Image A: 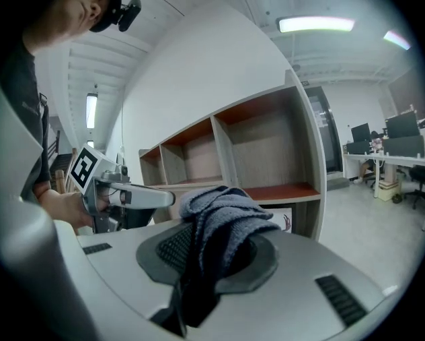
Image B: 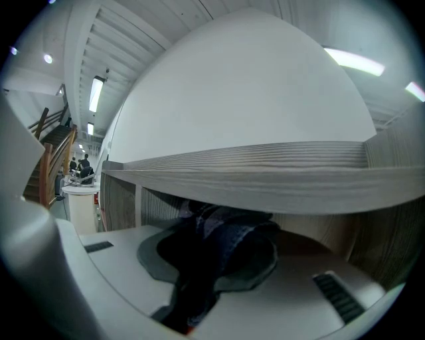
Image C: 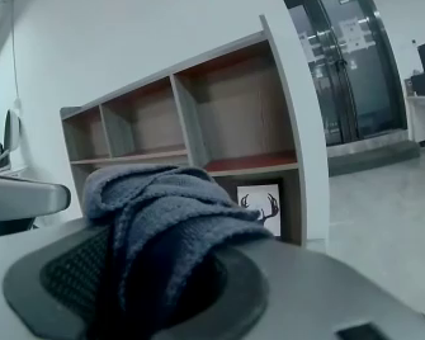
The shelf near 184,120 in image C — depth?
It's roughly 48.4 cm from the lens.

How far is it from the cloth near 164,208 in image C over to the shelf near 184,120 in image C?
Roughly 42.4 cm.

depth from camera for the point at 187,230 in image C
The point at 187,230 in image C sits about 8.7 cm away.

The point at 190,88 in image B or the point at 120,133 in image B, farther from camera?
Farther: the point at 120,133 in image B

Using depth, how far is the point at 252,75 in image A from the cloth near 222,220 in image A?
My estimate is 52.8 cm.

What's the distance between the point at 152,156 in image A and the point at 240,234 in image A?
Approximately 74.1 cm.

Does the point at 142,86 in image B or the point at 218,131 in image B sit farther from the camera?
That would be the point at 142,86 in image B.

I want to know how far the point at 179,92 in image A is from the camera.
It's 53.5 cm away.

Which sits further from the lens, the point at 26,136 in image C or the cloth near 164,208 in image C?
The point at 26,136 in image C is more distant.

